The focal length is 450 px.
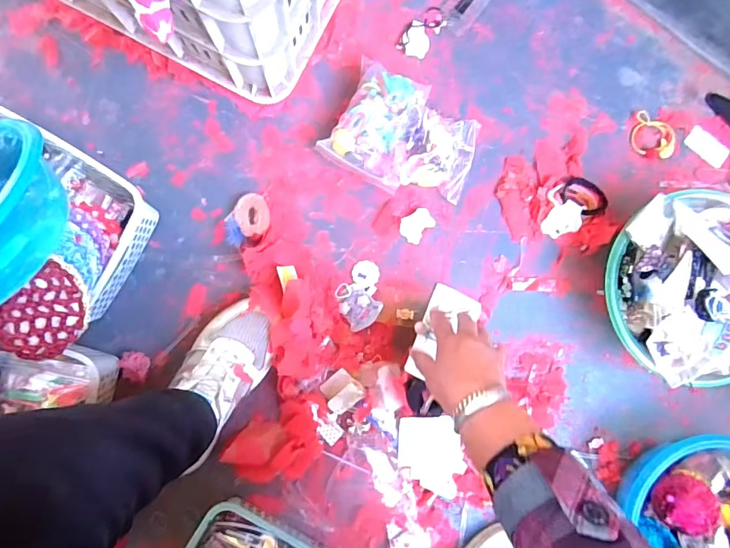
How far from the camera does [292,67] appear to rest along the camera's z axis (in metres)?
0.56

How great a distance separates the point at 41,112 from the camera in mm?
552

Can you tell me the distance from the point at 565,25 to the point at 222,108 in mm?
484

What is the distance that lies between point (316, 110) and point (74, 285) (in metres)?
0.35

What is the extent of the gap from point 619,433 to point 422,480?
0.28 meters

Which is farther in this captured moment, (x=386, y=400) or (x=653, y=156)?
(x=653, y=156)

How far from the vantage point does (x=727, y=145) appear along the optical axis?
641mm

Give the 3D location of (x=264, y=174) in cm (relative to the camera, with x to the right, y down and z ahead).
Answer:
(-13.0, -12.9, 57.7)

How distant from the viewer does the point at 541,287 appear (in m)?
0.62

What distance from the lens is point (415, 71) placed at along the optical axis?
60.1cm

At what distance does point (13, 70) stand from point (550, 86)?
2.294 ft

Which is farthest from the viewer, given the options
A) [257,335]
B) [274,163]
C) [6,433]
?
[274,163]

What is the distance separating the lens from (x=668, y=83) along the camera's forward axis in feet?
2.08

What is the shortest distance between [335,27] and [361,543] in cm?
67.4

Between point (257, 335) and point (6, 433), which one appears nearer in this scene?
point (6, 433)

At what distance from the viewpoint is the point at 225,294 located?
1.892ft

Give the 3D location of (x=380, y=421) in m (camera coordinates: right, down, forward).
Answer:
(0.019, 0.187, 0.565)

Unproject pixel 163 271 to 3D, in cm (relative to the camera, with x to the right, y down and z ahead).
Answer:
(-25.6, -0.3, 56.5)

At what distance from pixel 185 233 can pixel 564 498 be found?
0.50m

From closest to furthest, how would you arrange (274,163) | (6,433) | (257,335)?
(6,433) → (257,335) → (274,163)

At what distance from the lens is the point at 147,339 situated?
566 millimetres

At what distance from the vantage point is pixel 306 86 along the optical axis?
0.59m

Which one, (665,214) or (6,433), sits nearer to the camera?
(6,433)
